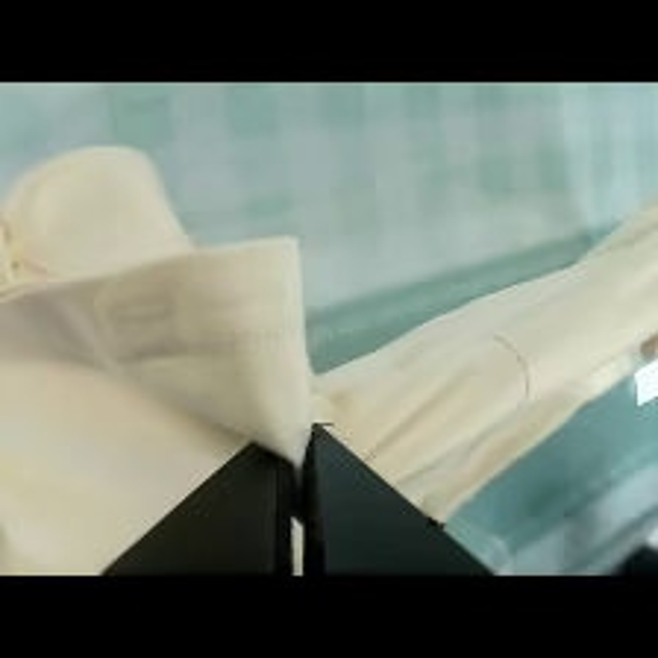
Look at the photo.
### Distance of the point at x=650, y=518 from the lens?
Around 72 cm.

